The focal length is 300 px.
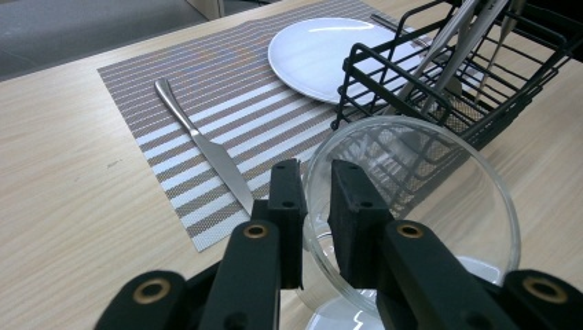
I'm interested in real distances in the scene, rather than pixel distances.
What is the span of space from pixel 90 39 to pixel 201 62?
64.77 inches

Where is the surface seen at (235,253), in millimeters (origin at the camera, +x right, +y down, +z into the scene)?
(-12, 19, 64)

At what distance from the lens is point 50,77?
1.208 feet

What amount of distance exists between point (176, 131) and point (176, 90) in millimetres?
72

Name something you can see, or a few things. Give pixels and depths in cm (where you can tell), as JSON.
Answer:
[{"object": "knife", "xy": [208, 146], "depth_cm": 30.1}, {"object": "clear glass", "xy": [442, 206]}]

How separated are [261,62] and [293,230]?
364mm

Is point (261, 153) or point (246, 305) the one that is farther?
point (261, 153)

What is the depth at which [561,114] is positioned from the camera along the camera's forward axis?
1.200 ft

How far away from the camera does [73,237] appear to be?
24.3 centimetres

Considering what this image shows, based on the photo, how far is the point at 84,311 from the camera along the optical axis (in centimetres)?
21.0

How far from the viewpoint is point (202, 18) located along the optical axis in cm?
180.5

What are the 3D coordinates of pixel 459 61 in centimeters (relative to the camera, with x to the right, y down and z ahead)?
(12.1, -7.5, 21.2)

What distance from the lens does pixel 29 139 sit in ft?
1.002

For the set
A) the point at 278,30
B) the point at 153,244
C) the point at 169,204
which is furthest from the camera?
the point at 278,30

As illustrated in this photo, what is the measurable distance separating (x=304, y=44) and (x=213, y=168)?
23.9cm

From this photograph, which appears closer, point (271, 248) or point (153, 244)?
point (271, 248)

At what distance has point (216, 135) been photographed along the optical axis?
318mm

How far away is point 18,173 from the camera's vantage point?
0.913ft
